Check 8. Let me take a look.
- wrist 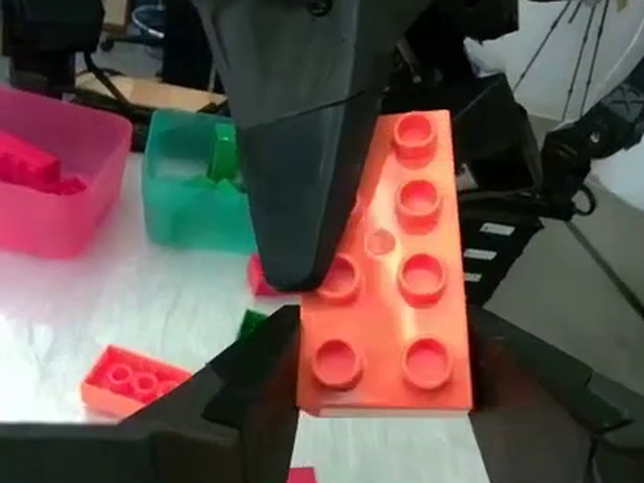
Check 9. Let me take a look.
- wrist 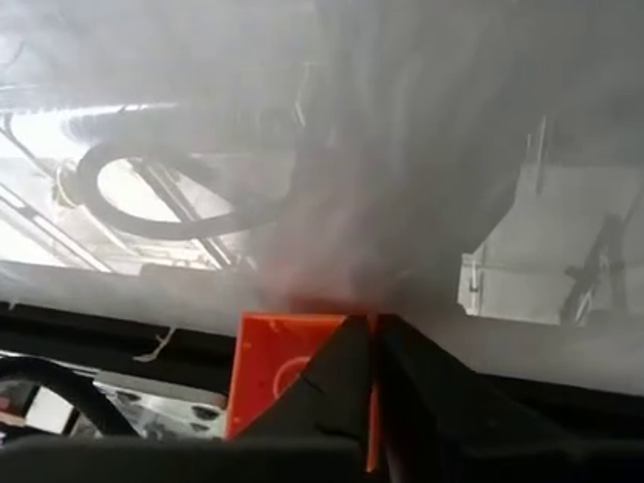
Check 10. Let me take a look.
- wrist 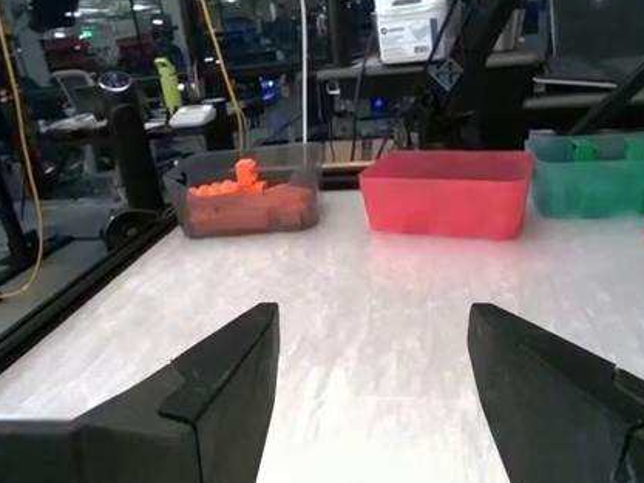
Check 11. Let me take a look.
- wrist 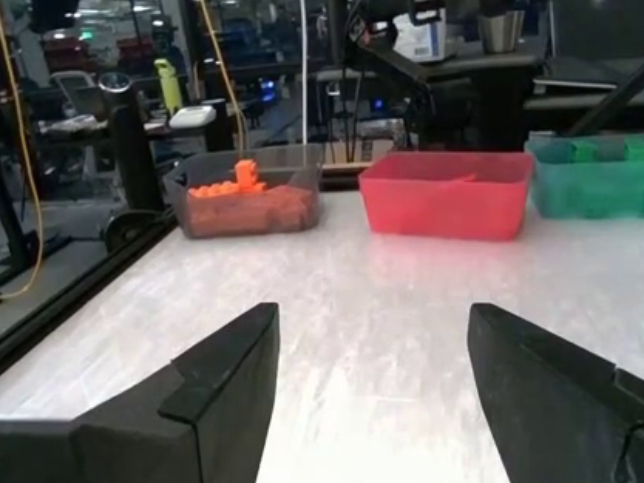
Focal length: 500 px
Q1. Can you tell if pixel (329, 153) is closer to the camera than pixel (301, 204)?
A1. Nope.

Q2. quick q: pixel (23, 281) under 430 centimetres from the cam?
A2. Yep.

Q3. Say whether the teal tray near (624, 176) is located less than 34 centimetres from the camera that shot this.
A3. Nope.

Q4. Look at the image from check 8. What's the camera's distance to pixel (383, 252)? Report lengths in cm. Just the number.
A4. 10.0

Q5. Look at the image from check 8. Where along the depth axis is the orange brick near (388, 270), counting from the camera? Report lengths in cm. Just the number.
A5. 9.9

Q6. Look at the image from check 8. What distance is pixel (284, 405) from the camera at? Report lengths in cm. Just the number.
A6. 8.5

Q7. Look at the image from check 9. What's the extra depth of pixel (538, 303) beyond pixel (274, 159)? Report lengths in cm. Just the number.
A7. 2.2

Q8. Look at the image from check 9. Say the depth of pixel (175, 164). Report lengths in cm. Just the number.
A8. 8.2

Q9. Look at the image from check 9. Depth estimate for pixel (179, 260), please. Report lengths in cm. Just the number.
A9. 11.8

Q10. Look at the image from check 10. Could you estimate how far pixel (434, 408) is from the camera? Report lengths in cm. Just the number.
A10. 32.3

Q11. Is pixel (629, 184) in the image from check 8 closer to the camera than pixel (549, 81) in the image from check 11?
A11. Nope.

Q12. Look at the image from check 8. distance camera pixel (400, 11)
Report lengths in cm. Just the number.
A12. 10.0

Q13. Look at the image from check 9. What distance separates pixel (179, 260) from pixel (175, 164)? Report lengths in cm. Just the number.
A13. 4.0

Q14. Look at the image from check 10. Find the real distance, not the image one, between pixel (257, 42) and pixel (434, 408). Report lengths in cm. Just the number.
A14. 328.5

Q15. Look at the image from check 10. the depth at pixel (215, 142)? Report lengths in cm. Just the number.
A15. 214.6

